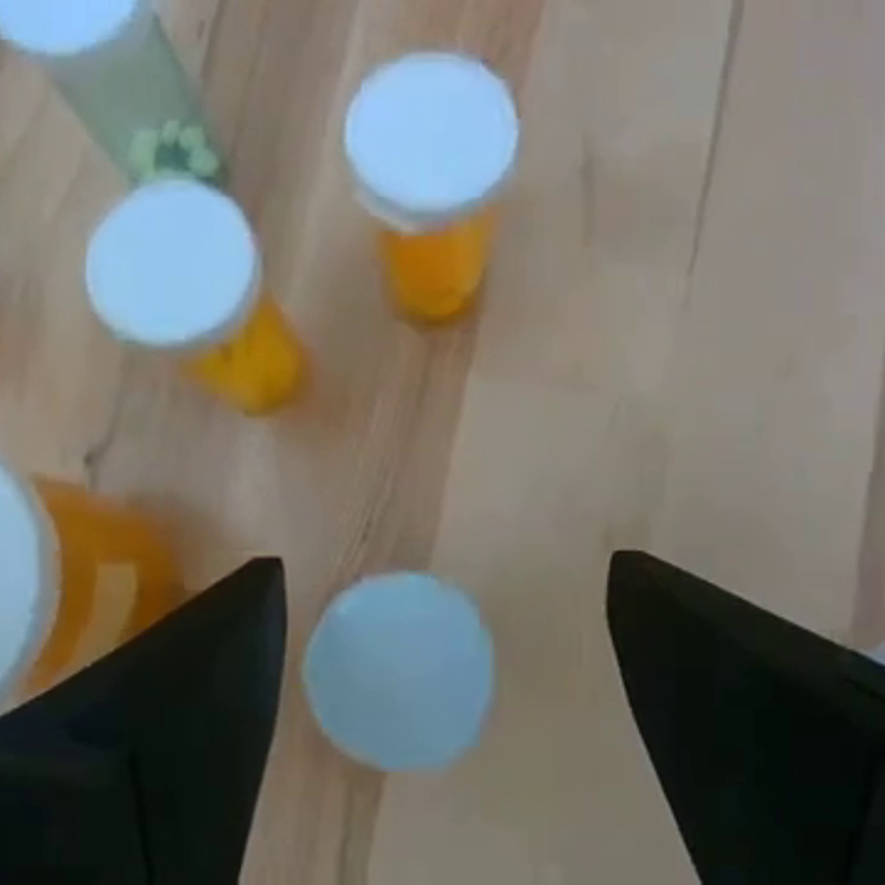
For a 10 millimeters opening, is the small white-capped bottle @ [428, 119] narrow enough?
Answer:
no
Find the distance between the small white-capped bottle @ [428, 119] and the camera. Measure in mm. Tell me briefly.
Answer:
Looking through the camera, the small white-capped bottle @ [428, 119] is about 120 millimeters away.
